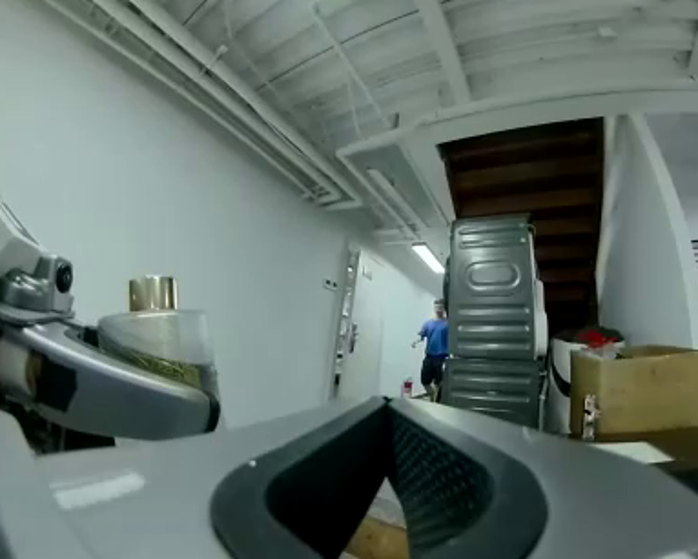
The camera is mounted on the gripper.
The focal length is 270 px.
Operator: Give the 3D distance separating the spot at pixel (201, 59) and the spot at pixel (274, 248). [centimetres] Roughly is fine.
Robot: About 144 cm.
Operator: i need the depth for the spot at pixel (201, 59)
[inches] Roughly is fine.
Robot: 48 in or so.
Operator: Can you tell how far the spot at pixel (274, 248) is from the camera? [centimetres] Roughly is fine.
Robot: 228 cm from the camera.
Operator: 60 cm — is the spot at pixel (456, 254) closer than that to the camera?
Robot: no
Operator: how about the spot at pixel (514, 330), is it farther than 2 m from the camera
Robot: no
